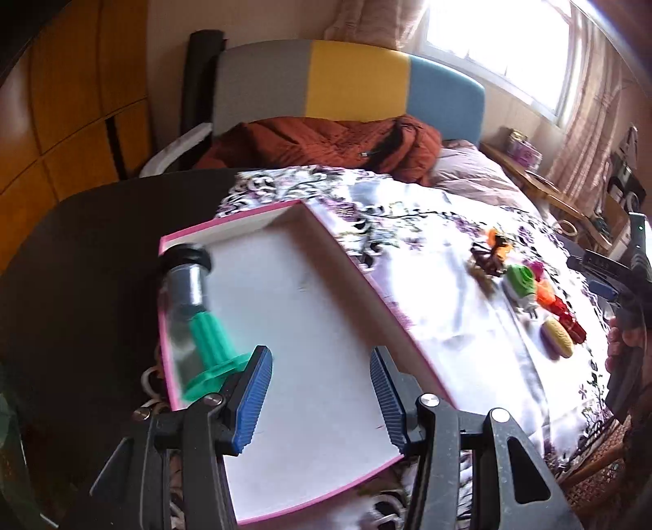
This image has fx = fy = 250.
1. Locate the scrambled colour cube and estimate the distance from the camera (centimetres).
I can't tell, because I don't see any scrambled colour cube.
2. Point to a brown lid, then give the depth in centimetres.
There isn't a brown lid in this view.
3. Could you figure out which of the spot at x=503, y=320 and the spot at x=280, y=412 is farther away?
I think the spot at x=503, y=320.
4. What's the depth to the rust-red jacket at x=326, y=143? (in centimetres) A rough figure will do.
Around 65 cm.
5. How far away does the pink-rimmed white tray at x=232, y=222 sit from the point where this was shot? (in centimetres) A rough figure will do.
Approximately 29 cm.
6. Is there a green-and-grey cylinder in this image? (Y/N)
Y
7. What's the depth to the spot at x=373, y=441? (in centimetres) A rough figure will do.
Close to 16 cm.
